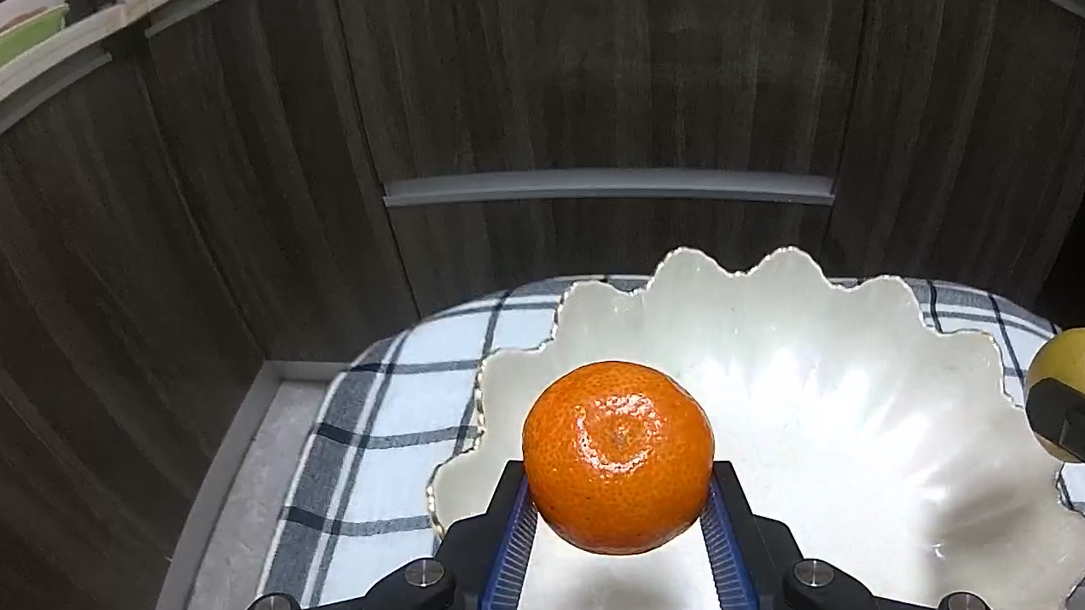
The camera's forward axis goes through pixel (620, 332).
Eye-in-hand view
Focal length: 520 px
Output the position of the smaller mandarin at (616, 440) relative to the camera: x, y, z in centimetres, axes x right, y down, z forward.
=> (0.0, 2.0, 10.4)
